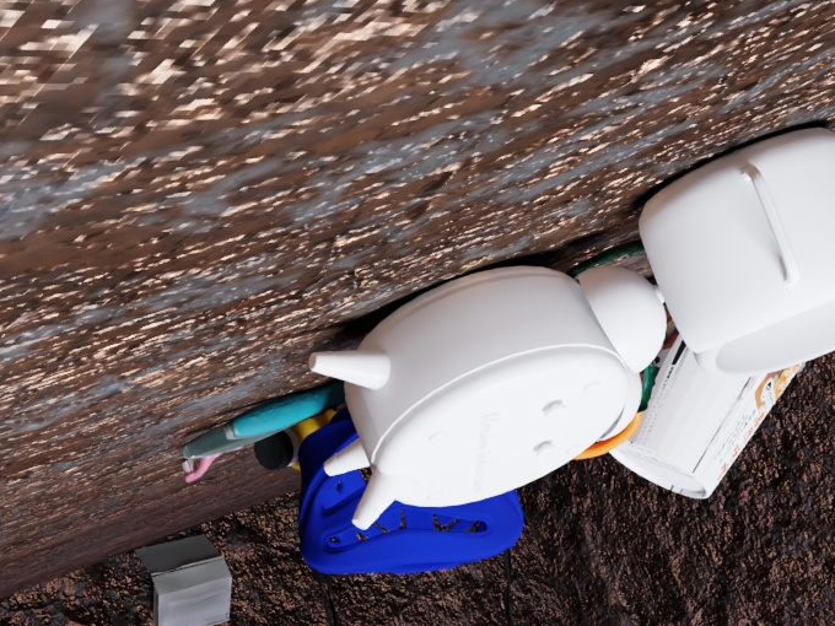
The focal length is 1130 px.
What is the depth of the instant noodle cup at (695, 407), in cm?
82.8
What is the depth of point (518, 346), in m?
0.575
